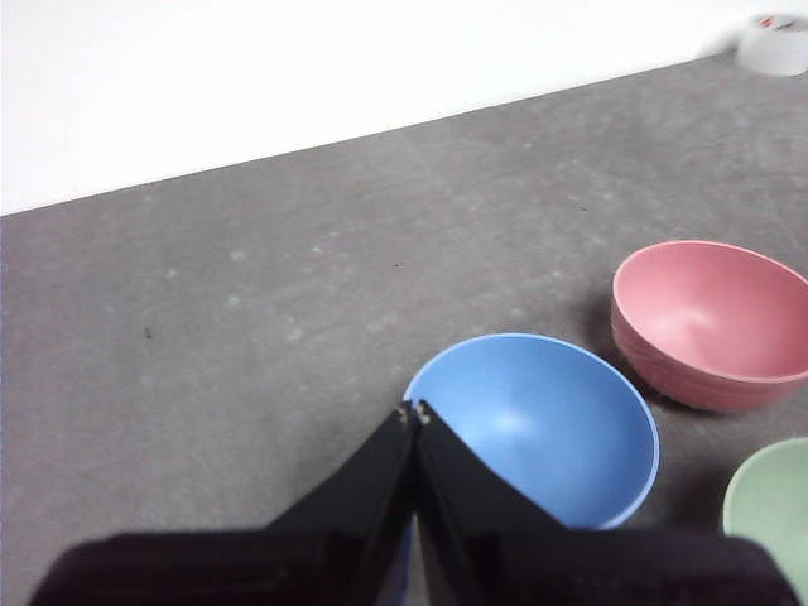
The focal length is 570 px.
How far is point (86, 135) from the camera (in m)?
0.668
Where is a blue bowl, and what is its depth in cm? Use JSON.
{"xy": [548, 415], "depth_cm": 40.4}
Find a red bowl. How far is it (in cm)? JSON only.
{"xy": [711, 314], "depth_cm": 48.5}
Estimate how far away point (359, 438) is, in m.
0.426
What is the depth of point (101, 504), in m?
0.391
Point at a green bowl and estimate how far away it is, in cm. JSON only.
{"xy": [766, 493], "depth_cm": 34.5}
